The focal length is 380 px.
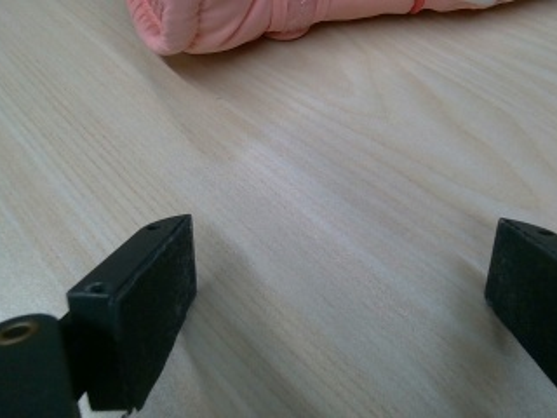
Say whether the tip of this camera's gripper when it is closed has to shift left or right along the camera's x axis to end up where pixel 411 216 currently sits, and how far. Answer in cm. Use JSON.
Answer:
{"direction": "right", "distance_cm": 2.3}

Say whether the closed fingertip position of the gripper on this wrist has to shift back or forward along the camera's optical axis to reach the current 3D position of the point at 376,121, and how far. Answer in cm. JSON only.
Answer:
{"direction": "forward", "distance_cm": 1.9}

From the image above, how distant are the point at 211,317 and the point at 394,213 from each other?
0.060 metres

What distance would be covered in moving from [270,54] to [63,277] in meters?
0.106

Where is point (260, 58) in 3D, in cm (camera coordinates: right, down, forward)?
(-0.7, -5.9, 14.8)

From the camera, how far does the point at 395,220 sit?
0.111m

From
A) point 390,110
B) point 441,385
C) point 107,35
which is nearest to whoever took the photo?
point 441,385

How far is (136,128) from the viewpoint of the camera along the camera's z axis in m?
0.134

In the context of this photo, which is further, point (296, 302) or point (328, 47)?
point (328, 47)

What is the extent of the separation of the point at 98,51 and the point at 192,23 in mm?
60

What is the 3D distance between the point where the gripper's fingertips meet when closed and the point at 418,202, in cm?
2.8

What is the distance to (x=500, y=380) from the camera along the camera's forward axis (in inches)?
3.47

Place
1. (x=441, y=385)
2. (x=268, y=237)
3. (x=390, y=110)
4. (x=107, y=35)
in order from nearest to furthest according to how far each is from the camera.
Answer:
(x=441, y=385)
(x=268, y=237)
(x=390, y=110)
(x=107, y=35)

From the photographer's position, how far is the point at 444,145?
0.404 ft

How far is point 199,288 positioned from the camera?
0.343 ft

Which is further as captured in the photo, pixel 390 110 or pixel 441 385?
pixel 390 110

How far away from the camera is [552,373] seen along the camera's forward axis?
0.214 feet

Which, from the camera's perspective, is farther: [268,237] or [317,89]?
[317,89]

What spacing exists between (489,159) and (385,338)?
0.229 feet

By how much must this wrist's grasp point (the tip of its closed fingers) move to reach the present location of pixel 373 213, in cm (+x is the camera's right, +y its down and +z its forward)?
(1.2, -0.5, 0.1)

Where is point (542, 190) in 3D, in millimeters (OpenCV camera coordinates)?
(83, -6, 113)

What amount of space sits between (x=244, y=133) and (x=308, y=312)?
6.4 cm

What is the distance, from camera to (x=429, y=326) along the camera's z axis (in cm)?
9.5

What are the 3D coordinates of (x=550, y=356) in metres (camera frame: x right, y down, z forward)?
(0.050, 0.027, 0.066)

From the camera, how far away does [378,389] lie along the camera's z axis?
8.9cm

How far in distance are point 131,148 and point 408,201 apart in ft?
0.300

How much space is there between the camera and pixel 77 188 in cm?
12.2
